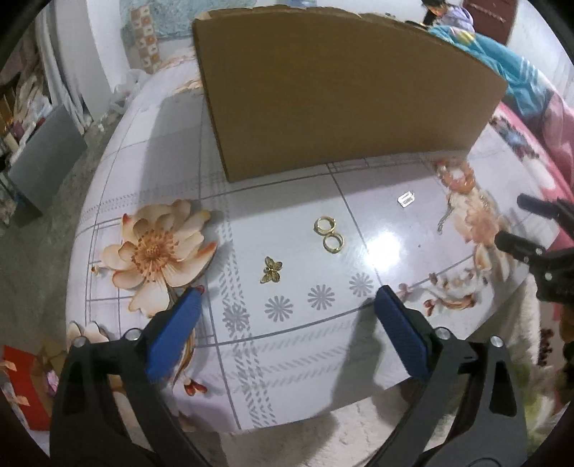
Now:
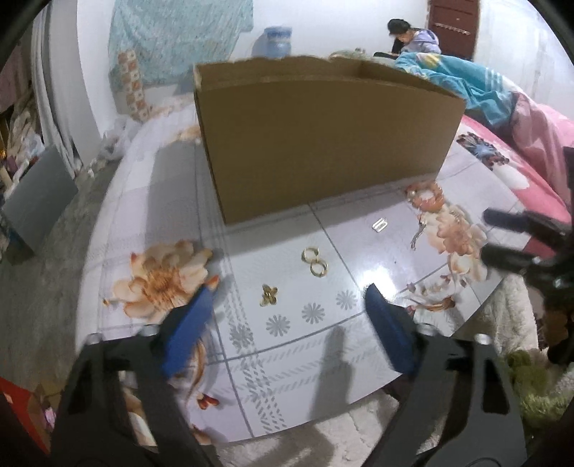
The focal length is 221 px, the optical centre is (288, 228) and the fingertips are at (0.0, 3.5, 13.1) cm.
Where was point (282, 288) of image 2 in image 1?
[287, 263]
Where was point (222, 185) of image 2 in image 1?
[224, 134]
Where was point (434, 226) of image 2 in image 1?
[462, 210]
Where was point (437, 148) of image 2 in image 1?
[471, 123]
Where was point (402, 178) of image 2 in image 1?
[432, 150]
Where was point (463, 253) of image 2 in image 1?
[489, 246]
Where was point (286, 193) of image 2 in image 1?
[303, 149]
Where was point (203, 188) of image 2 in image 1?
[208, 140]
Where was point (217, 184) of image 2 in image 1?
[218, 133]
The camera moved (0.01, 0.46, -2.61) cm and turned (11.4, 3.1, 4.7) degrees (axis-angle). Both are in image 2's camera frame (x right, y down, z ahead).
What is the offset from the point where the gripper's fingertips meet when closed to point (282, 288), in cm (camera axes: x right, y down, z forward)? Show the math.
In image 1: (287, 263)
Lens distortion: small
Without the rotation = (287, 263) rotated by (-11.4, -3.1, -4.7) degrees = (280, 311)
Shift in y = 311 - 288 = 23 px
Pixels from centre = 311 - 228 = 83 px
Depth = (focal length * move down - pixels from centre * move ahead) / shift = (221 * 0.46 - 83 * (-2.61)) / 23 = (101.66 - (-216.63)) / 23 = 318.29 / 23 = 13.8 cm
Right of the camera = (x - centre x) * depth / focal length = (282 - 288) * 13.8 / 221 = -0.4 cm
Down from the camera = (y - centre y) * depth / focal length = (288 - 228) * 13.8 / 221 = 3.7 cm
From the fingertips = (right, down, depth) - fingertips = (-0.4, 3.7, 13.8) - (0.0, 3.5, 13.1) = (-0.4, 0.2, 0.7) cm
Would closing now pinch that exact spot? maybe
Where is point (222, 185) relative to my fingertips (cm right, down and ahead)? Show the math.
In image 1: (224, 134)
Lens distortion: too large to triangulate
Depth by eye ~ 14.9 cm
Right of the camera ~ -4.7 cm
Down from the camera ~ -3.1 cm
From the fingertips = (right, down, depth) - fingertips = (-4.7, -3.1, 14.9) - (0.0, 3.5, 13.1) = (-4.7, -6.6, 1.8) cm
Would closing now pinch that exact spot? no
